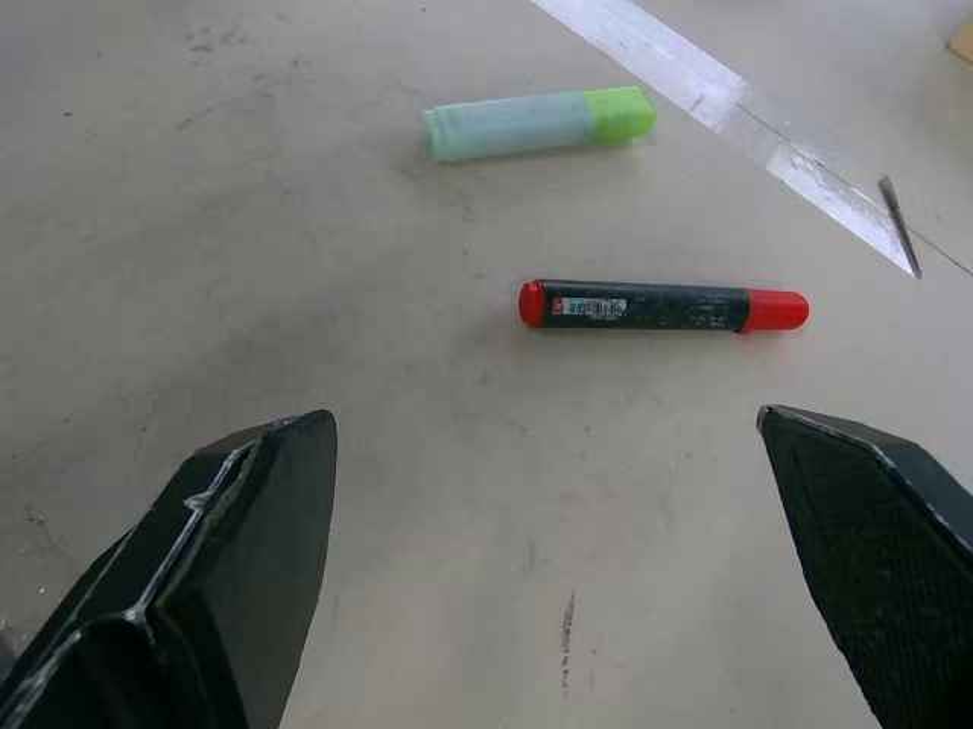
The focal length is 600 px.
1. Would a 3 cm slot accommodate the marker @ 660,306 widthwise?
Yes
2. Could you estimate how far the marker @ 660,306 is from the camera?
20.5 cm
